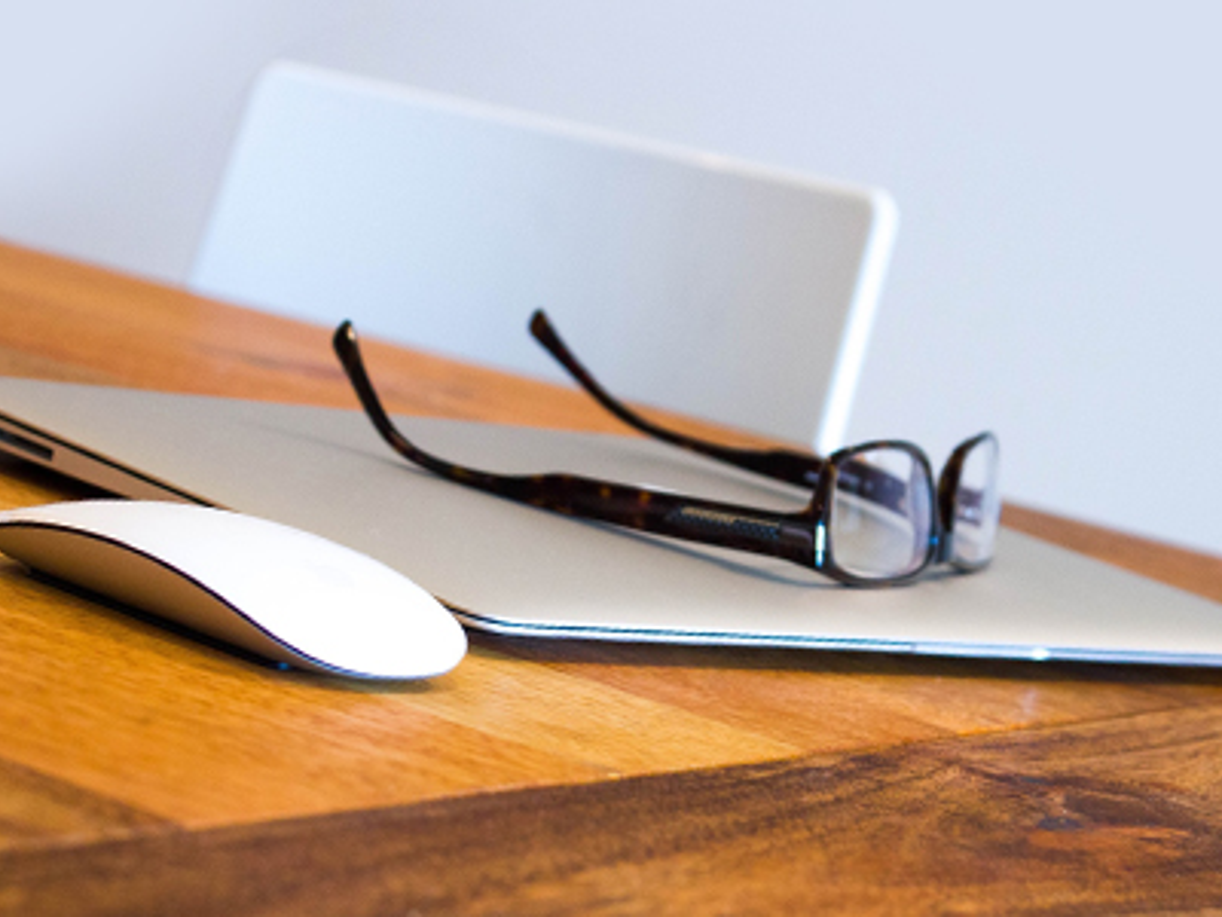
Judging from the image, the eyeglasses located at (823, 536) is about 16 cm long.
In camera coordinates, the glasses temple arm located at (597, 493) has a depth of 62 cm.
